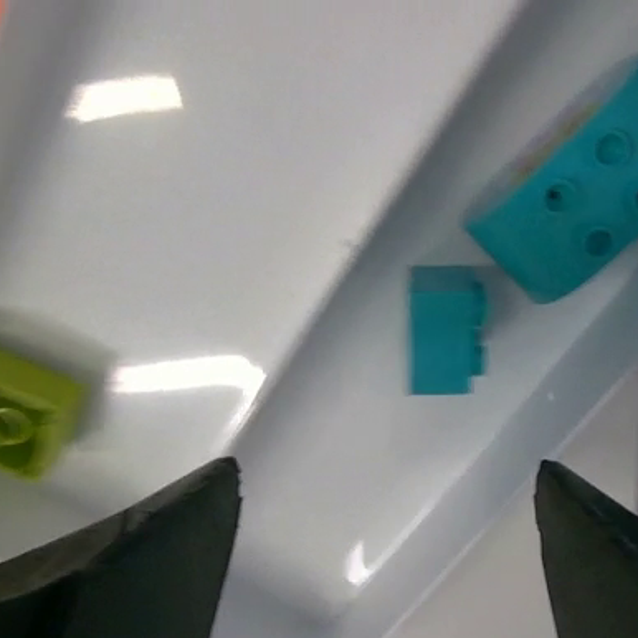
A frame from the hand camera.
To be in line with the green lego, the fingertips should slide 13 centimeters to the left.
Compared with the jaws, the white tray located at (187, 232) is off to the left.
